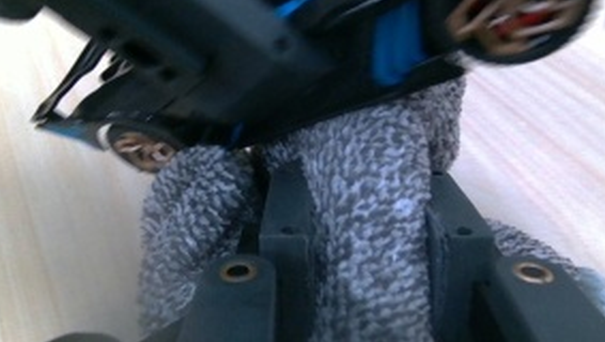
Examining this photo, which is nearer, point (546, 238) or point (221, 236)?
point (221, 236)

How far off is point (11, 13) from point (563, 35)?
82mm

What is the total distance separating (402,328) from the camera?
0.071 meters

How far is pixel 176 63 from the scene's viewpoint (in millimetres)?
73

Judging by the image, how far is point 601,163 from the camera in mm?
159

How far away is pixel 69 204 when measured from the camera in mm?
201

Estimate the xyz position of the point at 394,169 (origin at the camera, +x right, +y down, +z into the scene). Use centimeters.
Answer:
(1.6, 0.0, 7.8)

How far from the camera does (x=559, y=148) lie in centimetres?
16.5

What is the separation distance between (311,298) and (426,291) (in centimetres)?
1.8

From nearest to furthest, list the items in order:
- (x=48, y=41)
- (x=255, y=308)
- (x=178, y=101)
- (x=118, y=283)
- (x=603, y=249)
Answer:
(x=255, y=308), (x=178, y=101), (x=603, y=249), (x=118, y=283), (x=48, y=41)

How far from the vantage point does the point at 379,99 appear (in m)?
0.084

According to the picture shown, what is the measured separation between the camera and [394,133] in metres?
0.081

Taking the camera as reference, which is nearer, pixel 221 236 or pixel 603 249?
pixel 221 236

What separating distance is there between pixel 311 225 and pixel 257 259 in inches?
0.47

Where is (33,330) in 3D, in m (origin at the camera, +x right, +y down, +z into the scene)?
(-0.098, 0.058, 0.172)

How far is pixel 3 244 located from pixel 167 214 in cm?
14.7

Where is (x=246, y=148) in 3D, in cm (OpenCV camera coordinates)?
(-1.1, -0.5, 9.4)

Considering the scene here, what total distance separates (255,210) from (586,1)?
6.5 centimetres

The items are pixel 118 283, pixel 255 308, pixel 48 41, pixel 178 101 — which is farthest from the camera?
pixel 48 41

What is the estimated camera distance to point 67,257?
0.186 metres

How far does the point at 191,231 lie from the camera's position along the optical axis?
0.280 feet

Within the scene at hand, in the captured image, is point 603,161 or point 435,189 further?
point 603,161

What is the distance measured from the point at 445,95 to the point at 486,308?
0.140 feet
